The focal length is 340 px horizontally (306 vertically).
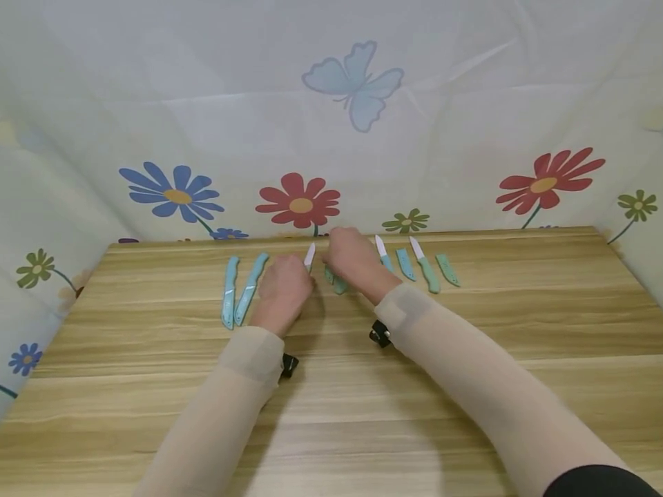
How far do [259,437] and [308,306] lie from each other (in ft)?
0.732

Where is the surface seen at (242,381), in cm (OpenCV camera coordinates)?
(-10.1, 16.8, 38.6)

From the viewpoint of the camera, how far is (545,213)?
26.23 inches

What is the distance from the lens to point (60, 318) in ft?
1.964

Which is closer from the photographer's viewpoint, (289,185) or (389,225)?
(289,185)

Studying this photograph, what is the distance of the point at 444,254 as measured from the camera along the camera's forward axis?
646 millimetres

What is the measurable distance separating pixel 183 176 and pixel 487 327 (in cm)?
55.4

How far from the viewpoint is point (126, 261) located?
2.241 feet

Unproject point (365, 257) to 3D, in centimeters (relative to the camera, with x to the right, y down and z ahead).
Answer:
(5.0, 1.5, 49.8)

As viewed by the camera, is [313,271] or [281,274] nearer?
[281,274]

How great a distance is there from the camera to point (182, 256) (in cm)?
68.2

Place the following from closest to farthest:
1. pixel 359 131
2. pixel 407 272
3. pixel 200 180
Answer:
pixel 359 131 < pixel 200 180 < pixel 407 272

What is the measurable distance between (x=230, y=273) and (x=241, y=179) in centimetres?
20.0

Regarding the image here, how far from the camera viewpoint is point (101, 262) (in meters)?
0.686

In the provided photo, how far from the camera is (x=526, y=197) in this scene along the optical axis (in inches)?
24.13

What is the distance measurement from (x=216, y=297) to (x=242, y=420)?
27.6 cm

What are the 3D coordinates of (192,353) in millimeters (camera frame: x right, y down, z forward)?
(-219, 182, 535)

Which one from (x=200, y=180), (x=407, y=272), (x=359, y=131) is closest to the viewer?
(x=359, y=131)

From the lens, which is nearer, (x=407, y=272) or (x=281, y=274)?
(x=281, y=274)

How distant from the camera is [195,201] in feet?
1.948

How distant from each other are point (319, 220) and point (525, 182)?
37.0 centimetres

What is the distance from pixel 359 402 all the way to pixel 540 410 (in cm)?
21.9

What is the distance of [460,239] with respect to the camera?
26.73 inches
